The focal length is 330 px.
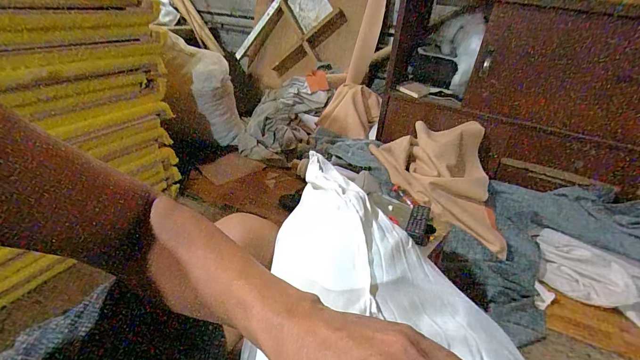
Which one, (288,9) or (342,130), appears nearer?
(342,130)

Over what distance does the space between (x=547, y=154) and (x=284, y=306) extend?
1224mm

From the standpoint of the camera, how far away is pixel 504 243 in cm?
97.1

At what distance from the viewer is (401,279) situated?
30.2cm

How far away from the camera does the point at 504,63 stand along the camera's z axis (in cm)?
111.3

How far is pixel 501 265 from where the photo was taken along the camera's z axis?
3.079 ft

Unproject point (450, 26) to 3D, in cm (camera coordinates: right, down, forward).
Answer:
(46.2, -54.4, 117.0)

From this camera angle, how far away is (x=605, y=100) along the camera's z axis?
1025mm

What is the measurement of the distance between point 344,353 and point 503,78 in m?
1.210

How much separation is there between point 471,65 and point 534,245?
63.6cm

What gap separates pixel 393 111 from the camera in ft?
4.731

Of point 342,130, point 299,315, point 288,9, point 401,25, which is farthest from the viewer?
point 288,9

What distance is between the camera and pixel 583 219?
1.077 meters

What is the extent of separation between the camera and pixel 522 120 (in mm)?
1157

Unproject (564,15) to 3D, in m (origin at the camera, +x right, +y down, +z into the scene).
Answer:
(0.690, -0.464, 0.935)

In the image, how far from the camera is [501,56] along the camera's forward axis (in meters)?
1.097

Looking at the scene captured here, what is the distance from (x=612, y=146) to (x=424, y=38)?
2.406 feet

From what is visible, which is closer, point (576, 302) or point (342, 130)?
point (576, 302)

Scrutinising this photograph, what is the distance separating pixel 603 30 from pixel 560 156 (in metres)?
0.389

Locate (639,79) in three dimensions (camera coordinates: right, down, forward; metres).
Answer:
(0.933, -0.293, 0.965)

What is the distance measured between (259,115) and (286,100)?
0.161 meters

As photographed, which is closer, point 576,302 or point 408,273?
point 408,273

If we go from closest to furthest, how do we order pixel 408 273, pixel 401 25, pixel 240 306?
pixel 240 306 → pixel 408 273 → pixel 401 25
